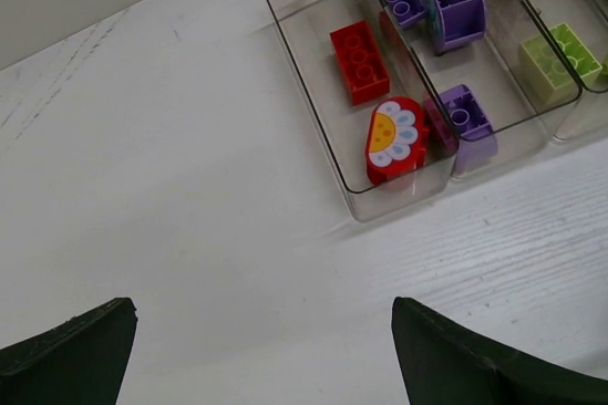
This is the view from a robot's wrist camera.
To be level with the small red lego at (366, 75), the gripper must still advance 25.8 cm.
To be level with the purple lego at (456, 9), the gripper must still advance 26.3 cm.
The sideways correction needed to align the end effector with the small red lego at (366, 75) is 8.0 cm to the right.
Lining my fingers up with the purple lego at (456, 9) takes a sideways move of 14.0 cm to the right.
